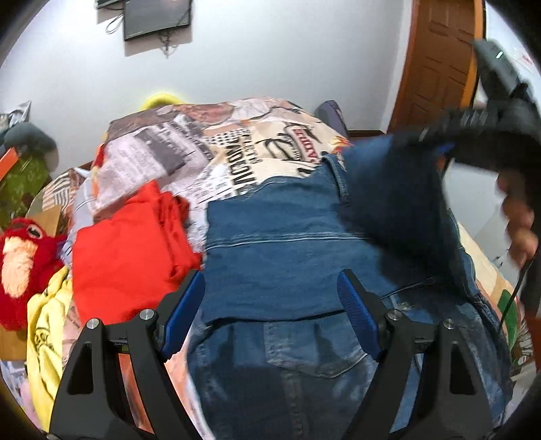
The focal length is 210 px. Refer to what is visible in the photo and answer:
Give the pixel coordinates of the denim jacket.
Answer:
(287, 257)

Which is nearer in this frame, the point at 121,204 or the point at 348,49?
the point at 121,204

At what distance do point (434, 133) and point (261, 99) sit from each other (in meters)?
0.64

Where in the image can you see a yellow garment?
(47, 321)

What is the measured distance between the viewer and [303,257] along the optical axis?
10.13 inches

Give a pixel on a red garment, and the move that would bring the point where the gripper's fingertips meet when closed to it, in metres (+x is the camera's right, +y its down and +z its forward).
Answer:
(128, 250), offset (-0.229, 0.015, 0.141)

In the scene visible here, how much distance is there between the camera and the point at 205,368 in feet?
0.56

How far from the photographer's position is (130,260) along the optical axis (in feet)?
0.86

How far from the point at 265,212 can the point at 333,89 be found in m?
1.54

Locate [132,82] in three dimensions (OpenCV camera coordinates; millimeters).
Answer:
(-777, -762, 767)

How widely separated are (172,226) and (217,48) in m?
1.15

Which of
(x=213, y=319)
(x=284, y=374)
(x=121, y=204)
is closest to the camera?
(x=284, y=374)

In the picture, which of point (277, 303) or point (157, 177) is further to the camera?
point (157, 177)

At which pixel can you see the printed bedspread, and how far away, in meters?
(216, 145), 0.516 meters

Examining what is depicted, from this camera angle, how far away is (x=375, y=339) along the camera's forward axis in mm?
61

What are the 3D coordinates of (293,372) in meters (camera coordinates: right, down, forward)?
(0.020, 0.139, 0.150)

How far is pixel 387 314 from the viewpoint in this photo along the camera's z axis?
6.8cm

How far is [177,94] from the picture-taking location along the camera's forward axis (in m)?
0.97

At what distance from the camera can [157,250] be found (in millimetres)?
261

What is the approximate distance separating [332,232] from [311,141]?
34.2 cm

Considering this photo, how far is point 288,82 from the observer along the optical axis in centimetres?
120.4

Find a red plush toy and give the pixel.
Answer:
(24, 250)
